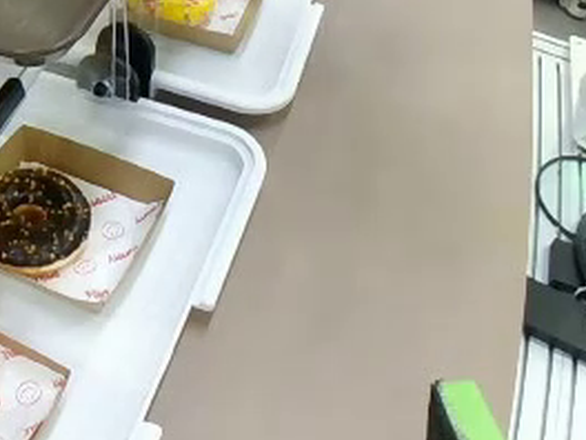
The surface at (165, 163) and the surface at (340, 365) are 22.1 centimetres apart.
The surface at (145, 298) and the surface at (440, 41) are 46.0 centimetres apart.
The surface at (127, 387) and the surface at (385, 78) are 42.2 centimetres apart.
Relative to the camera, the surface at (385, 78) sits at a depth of 80.2 centimetres.
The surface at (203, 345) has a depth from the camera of 58.5 centimetres.
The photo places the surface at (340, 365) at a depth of 59.9 centimetres.
